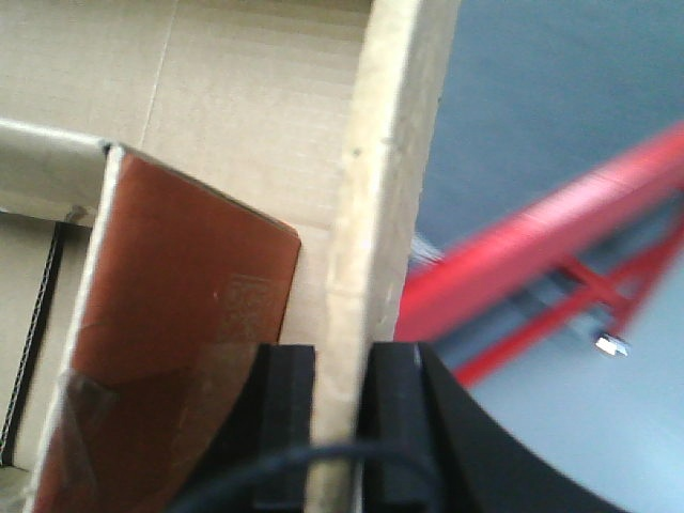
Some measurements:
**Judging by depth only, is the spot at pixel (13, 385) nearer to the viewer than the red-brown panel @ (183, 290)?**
No

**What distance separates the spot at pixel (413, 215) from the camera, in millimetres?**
Roughly 169 millimeters

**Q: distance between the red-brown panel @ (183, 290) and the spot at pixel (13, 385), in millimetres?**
Roughly 211 millimeters

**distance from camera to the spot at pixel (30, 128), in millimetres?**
Roughly 121 millimeters

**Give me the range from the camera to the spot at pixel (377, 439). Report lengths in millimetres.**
Roughly 85 millimeters

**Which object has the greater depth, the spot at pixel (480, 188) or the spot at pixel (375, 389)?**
The spot at pixel (480, 188)

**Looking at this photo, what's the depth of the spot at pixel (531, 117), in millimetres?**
Roughly 652 millimeters

